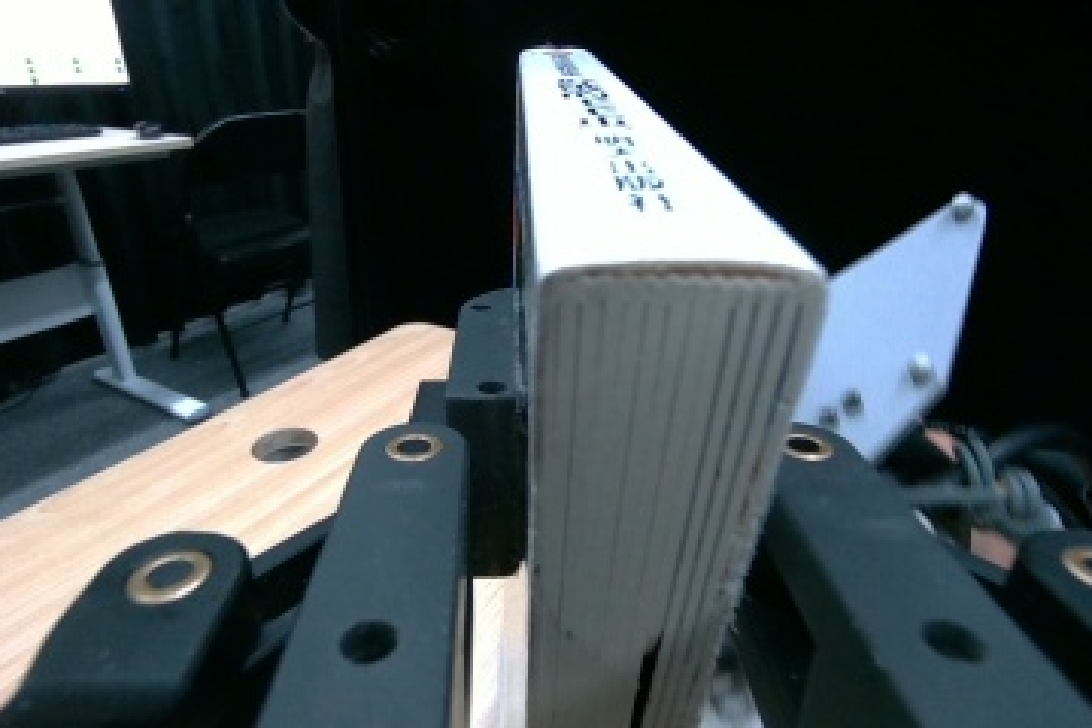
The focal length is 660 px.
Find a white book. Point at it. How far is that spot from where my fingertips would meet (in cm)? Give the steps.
Where the fingertips would meet: at (586, 376), depth: about 11.2 cm
White book: at (671, 292), depth: about 4.9 cm
Ahead = object depth - fingertip depth = 4.9 - 11.2 = -6.3 cm
Right of the fingertips: about 0.1 cm
Down from the fingertips: about -0.7 cm
Distance = sqrt(ahead^2 + right^2 + down^2) = sqrt((-6.3)^2 + 0.1^2 + (-0.7)^2) = 6.3 cm
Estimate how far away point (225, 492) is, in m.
0.446
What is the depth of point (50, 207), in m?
1.750
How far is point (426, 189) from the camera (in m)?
1.464
